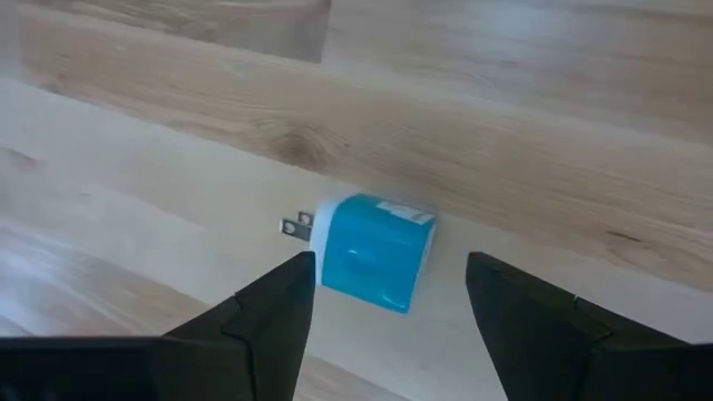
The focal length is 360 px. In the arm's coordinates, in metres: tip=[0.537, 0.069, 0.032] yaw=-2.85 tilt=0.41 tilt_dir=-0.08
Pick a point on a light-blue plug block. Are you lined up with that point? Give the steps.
Light-blue plug block: at (373, 250)
Where the gripper would land: (401, 252)
Gap right in the picture ~ -0.009 m
Gap up in the picture ~ 0.000 m
Picture right, in the arm's axes = (cos(yaw), sin(yaw)) = (cos(-2.85), sin(-2.85)) = (-0.958, -0.287)
Picture up, in the arm's axes = (-sin(yaw), cos(yaw)) = (0.287, -0.958)
Move = gap right * picture right + gap up * picture up = -0.009 * (-0.958, -0.287) + 0.000 * (0.287, -0.958) = (0.009, 0.003) m
New position = tip + move = (0.537, 0.069) + (0.009, 0.003) = (0.546, 0.072) m
Distance to move = sqrt(0.009**2 + 0.003**2) = 0.009 m
Lined up (within 0.02 m)? 0.009 < 0.02, so yes
